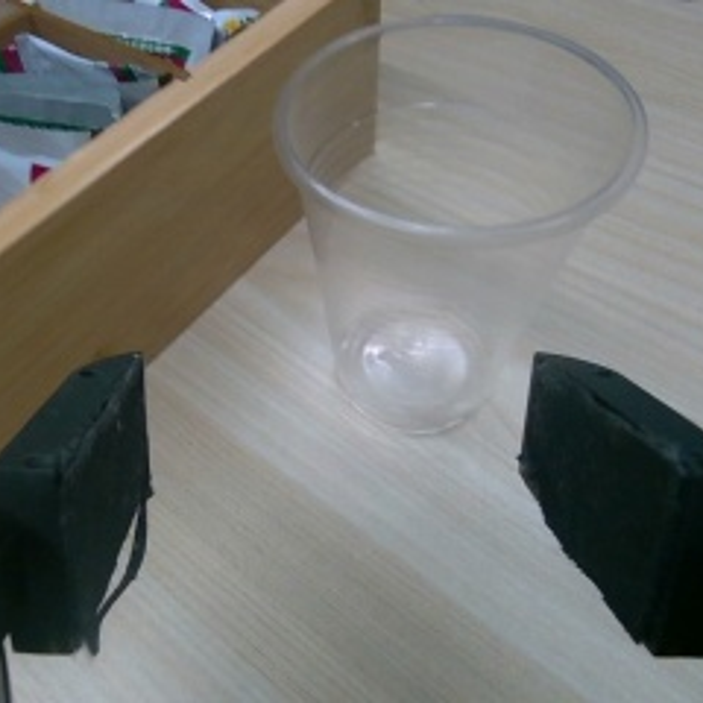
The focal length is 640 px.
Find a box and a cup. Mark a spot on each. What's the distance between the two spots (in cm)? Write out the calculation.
Box: at (60, 285), depth ≈ 16.2 cm
Cup: at (461, 127), depth ≈ 16.4 cm
Difference in the image plane ≈ 11.1 cm
Depth difference = 16.4 - 16.2 = 0.2 cm
Total distance = sqrt(difference in the image plane^2 + depth difference^2) = sqrt(11.1^2 + 0.2^2) = 11.1 cm
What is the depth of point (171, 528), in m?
0.180
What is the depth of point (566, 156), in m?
0.147
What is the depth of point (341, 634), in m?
0.162
